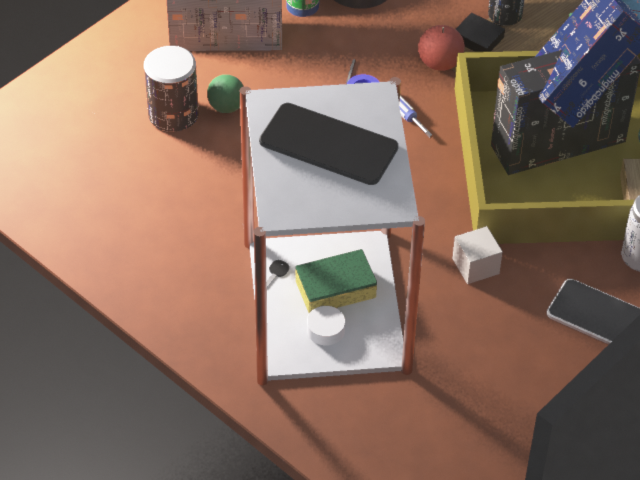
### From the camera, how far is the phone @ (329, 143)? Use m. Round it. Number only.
2.3

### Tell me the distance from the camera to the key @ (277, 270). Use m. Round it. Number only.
2.6

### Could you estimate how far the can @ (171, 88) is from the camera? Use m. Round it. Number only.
2.7

